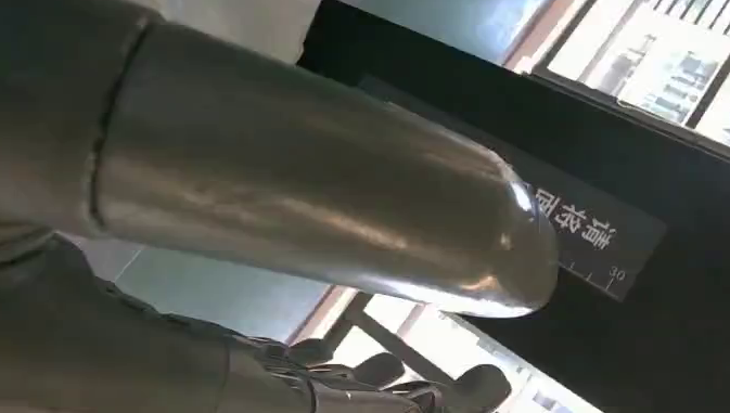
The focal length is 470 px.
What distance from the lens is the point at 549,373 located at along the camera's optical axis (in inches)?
8.81

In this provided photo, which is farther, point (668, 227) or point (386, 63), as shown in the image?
point (386, 63)

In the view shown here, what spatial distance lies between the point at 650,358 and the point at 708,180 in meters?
0.099

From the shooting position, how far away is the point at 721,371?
20.2 cm

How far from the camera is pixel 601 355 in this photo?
0.720 feet

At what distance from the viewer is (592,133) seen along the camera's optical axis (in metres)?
0.262

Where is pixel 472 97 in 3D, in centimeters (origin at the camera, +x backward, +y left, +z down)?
(-29.4, -6.8, -6.9)

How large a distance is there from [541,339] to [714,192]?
0.118 m

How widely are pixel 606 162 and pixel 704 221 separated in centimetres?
5.6

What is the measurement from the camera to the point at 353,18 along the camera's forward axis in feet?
1.157

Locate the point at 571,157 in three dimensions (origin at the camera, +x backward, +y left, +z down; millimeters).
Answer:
(-261, -117, -28)

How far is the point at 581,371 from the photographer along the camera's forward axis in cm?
21.9

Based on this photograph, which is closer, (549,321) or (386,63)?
(549,321)

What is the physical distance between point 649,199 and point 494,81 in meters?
0.115

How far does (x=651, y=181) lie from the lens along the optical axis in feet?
0.800

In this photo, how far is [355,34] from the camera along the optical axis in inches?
13.58

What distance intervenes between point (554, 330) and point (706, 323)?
0.069 meters

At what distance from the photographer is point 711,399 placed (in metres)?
0.200

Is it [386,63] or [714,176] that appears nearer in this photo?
[714,176]

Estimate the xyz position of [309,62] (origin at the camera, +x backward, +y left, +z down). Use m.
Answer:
(-0.352, 0.040, -0.107)

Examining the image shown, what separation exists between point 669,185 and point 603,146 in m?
0.040
